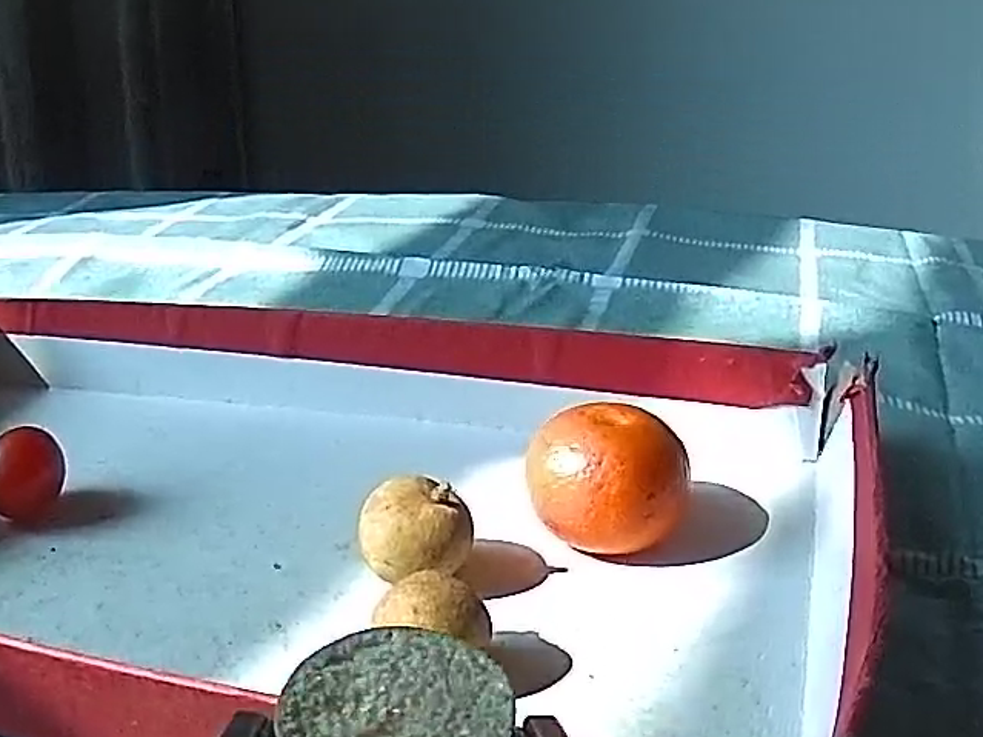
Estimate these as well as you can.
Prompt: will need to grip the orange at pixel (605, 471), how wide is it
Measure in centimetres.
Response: 4.3 centimetres

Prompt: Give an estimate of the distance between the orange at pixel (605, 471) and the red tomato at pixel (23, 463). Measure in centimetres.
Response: 16.4 centimetres

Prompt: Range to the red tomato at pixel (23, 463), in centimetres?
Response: 32.2 centimetres

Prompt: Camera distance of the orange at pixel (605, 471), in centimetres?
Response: 28.8 centimetres

